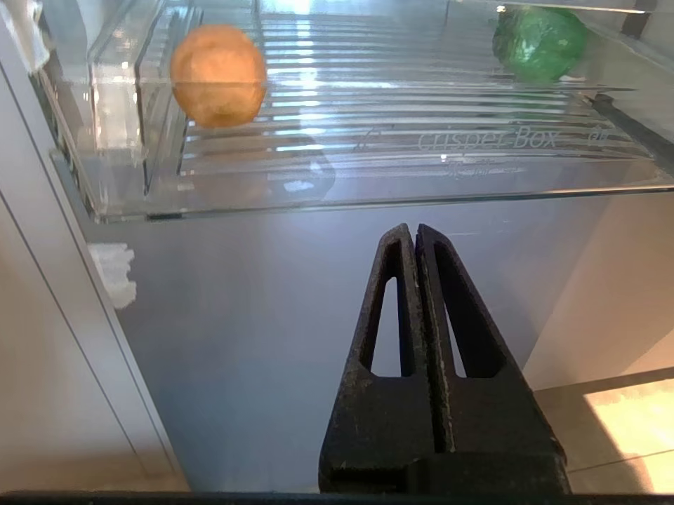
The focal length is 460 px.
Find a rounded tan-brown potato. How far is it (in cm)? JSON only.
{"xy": [219, 76], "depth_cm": 29.5}
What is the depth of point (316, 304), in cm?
57.6
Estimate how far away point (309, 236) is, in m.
0.504
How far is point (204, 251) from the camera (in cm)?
48.6
